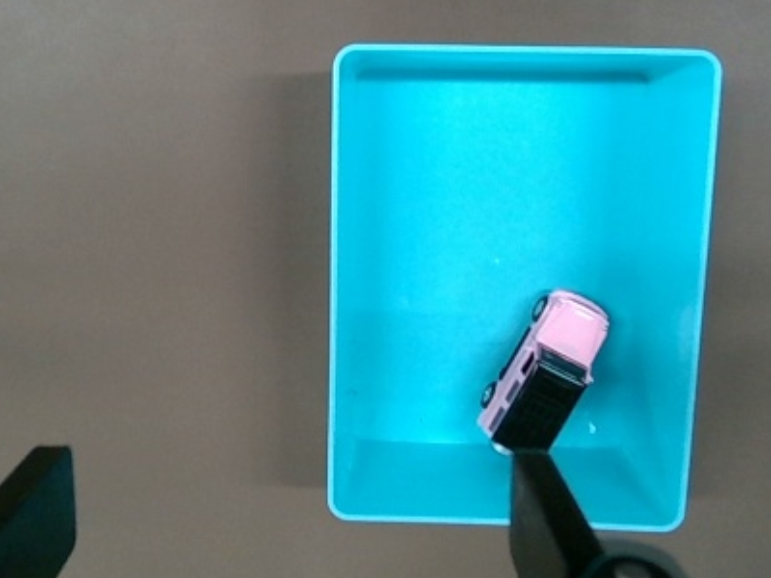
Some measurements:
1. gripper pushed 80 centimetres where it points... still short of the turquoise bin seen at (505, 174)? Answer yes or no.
No
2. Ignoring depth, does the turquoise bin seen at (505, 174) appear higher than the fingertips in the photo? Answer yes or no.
Yes
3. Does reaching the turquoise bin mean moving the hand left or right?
right
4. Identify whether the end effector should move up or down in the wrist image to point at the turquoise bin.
up
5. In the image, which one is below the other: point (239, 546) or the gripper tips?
Point (239, 546)
